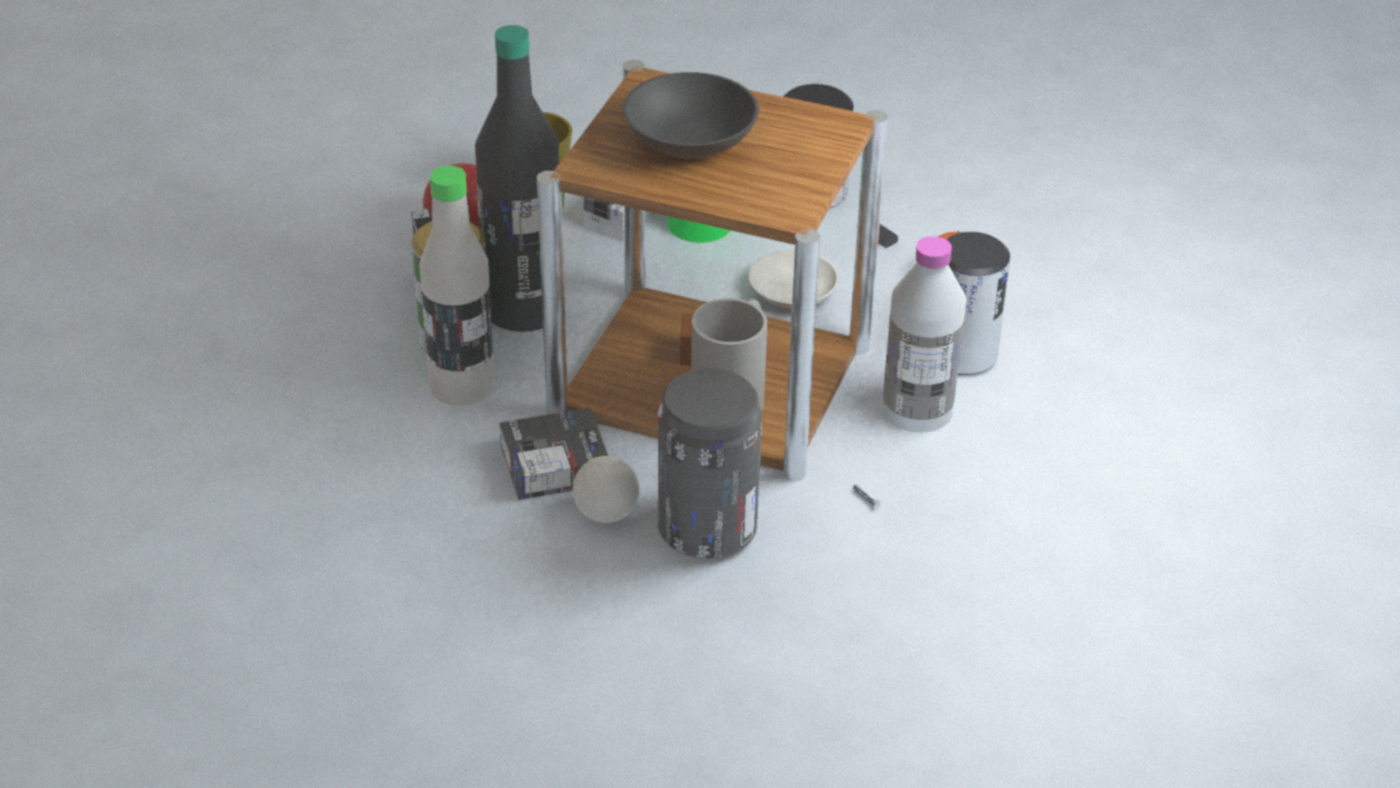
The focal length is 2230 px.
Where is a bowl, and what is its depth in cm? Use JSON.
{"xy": [691, 113], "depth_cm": 191.8}
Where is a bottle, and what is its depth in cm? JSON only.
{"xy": [924, 342], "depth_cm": 193.5}
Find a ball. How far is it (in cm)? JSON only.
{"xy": [606, 489], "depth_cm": 186.6}
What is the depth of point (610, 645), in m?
1.794
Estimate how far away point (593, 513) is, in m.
1.877
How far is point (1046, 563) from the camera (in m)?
1.874
